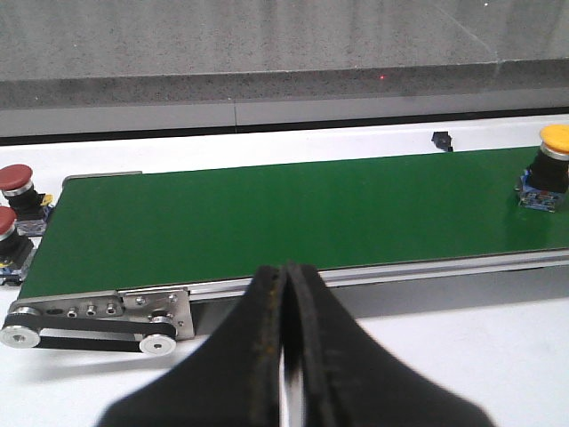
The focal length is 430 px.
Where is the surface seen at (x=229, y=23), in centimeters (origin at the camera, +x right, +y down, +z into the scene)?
(-9.1, -28.1, 72.3)

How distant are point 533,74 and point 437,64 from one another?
0.147m

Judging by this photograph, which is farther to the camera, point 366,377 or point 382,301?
point 382,301

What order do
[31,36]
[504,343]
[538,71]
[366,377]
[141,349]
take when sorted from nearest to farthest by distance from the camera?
[366,377], [141,349], [504,343], [538,71], [31,36]

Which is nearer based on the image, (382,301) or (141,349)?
(141,349)

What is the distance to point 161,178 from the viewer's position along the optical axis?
17.60 inches

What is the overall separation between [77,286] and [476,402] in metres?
0.324

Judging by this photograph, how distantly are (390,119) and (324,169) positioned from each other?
0.823 feet

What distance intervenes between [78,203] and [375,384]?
410mm

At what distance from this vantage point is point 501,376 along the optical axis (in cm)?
36.1

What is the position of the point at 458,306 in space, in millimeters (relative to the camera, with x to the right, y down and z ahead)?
(163, 106, 414)

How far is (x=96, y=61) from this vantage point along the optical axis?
598 millimetres

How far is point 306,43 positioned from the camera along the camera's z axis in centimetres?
65.9

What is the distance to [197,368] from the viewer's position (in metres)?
0.067

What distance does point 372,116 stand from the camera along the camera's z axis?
659 millimetres

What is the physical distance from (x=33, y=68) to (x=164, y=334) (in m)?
0.434

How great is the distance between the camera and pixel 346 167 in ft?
1.520

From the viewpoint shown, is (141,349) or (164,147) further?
(164,147)

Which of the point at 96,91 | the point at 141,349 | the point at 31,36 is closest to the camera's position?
the point at 141,349

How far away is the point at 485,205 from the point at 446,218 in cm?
4.6

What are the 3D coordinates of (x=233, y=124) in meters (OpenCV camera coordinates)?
(-0.076, -0.101, 0.642)

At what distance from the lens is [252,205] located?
416 mm

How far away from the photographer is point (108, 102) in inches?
23.27
